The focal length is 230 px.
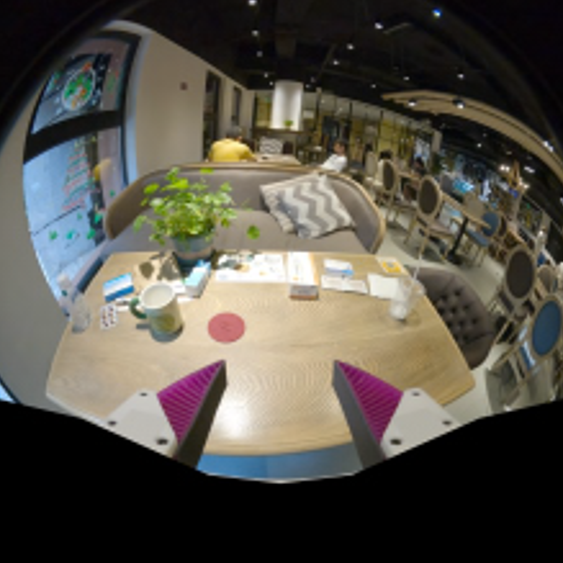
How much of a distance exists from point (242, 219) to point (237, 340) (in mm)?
1099

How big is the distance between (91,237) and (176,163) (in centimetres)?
150.8

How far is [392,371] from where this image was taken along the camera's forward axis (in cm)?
44.4

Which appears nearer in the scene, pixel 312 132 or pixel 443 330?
pixel 443 330

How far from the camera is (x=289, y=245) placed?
1.24 metres

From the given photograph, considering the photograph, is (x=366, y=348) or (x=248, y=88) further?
(x=248, y=88)

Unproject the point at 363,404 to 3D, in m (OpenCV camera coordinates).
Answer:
(0.041, 0.061, 0.094)

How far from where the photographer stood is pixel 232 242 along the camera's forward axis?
1.21 meters

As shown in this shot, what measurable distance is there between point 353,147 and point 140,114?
5.68m

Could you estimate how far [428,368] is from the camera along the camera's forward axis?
1.449 ft

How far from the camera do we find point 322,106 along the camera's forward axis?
454.6 centimetres

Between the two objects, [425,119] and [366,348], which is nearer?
[366,348]

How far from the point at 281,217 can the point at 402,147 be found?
20.226 feet

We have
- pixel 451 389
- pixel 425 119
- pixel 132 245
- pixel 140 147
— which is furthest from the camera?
pixel 425 119

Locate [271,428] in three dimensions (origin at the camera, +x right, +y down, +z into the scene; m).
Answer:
(-0.018, 0.261, 0.338)

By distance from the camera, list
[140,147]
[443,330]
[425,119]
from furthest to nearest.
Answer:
1. [425,119]
2. [140,147]
3. [443,330]

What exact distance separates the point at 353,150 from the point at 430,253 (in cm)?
423.0

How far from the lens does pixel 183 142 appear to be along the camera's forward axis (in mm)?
2237

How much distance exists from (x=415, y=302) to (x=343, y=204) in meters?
1.14

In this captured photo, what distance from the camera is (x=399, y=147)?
503.4 cm

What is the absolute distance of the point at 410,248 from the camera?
265.0cm

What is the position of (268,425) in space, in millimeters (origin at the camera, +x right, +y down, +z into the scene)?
(-23, 257, 341)

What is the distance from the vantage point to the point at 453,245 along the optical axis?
96.93 inches
